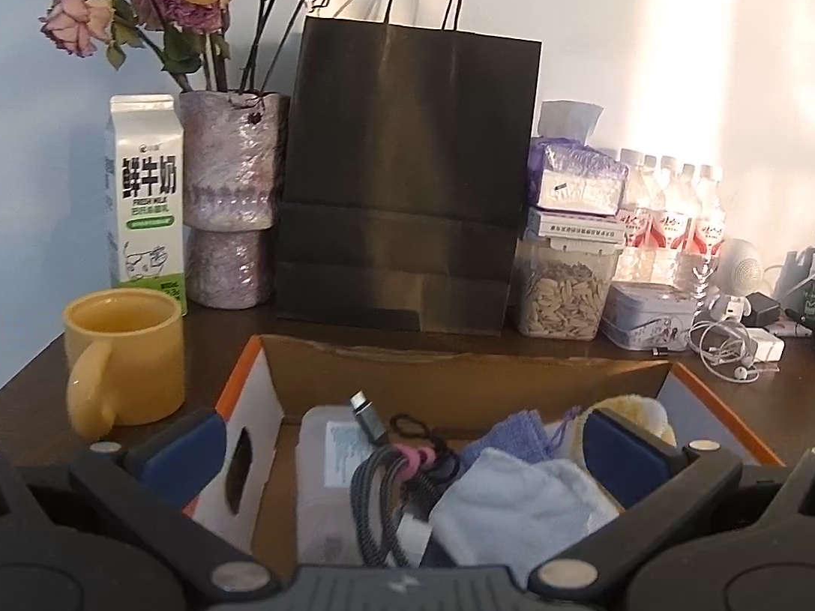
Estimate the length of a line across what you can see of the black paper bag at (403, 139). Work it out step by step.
Physical size ≈ 25.3 cm
Endpoints: (288, 127), (527, 152)
Size in the image = √((527 − 288)² + (152 − 127)²) = 240 px
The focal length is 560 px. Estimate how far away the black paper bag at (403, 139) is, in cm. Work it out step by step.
Distance = focal length × physical size / size in the image = 560 × 25.3 / 240 = 59.0 cm
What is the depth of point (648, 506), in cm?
7.4
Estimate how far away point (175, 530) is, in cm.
6.7
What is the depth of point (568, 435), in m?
0.292
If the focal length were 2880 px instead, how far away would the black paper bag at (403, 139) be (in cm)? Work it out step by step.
Distance = focal length × physical size / size in the image = 2880 × 25.3 / 240 = 303.6 cm
